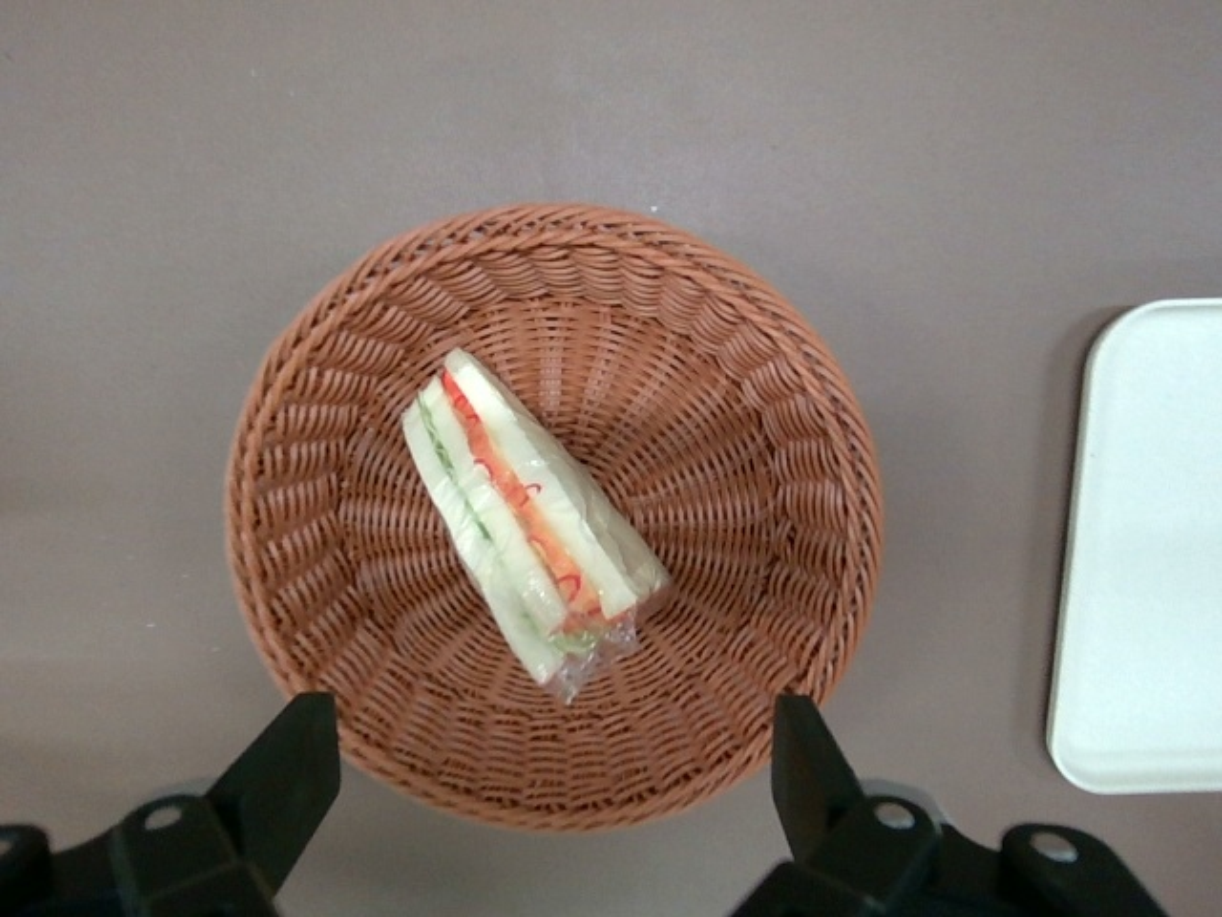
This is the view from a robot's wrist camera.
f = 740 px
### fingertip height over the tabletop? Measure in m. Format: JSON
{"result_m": 0.219}

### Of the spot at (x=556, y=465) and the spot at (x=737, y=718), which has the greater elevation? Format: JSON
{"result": "spot at (x=556, y=465)"}

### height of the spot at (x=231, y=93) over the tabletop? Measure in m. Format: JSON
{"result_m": 0.000}

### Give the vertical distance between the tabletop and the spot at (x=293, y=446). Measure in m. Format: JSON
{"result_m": 0.040}

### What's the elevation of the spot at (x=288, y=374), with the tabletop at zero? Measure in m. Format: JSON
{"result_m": 0.057}

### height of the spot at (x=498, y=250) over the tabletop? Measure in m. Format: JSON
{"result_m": 0.056}

